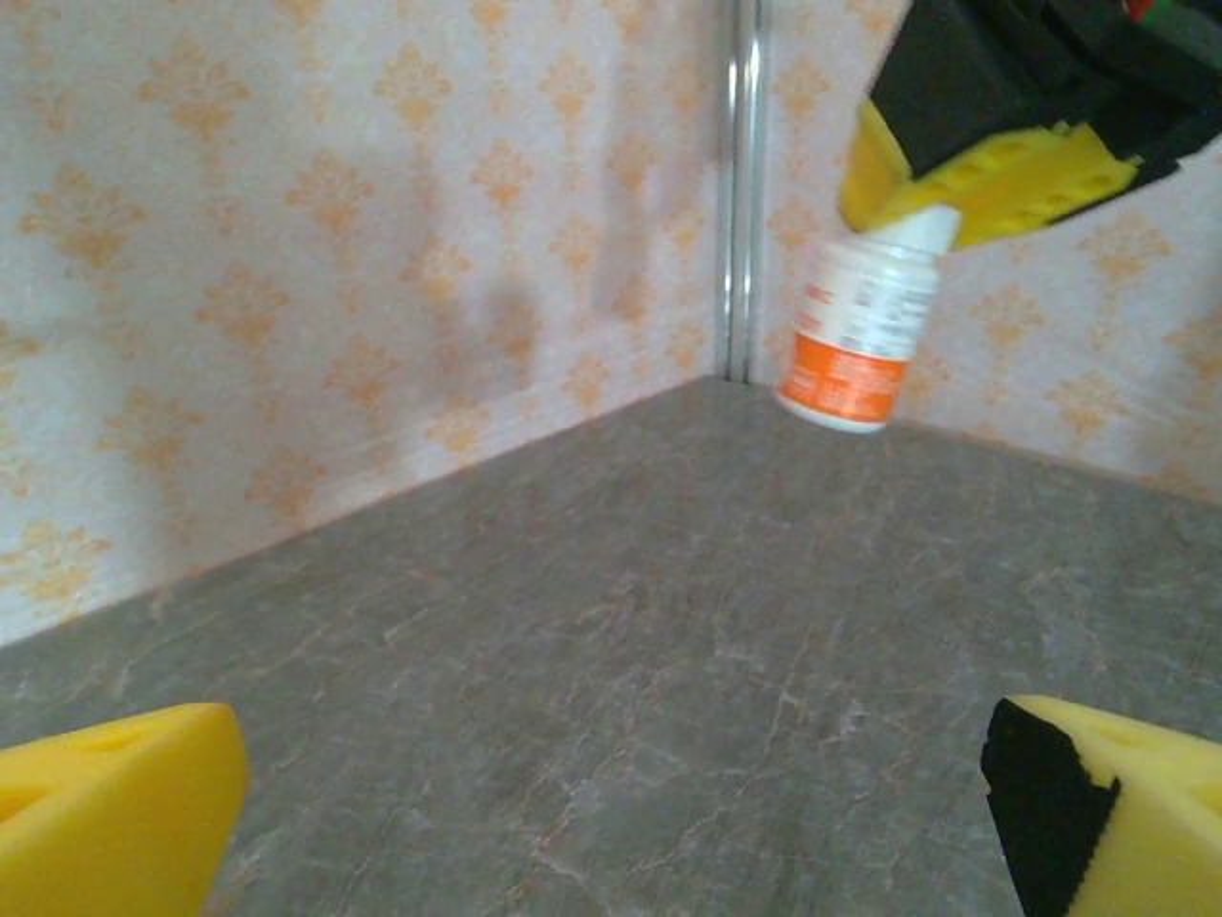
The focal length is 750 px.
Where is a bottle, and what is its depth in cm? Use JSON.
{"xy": [867, 297], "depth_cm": 25.4}
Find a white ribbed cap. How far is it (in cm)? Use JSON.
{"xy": [927, 230], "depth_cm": 24.2}
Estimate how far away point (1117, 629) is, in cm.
39.7
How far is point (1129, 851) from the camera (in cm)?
6.8
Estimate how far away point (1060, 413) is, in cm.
62.3
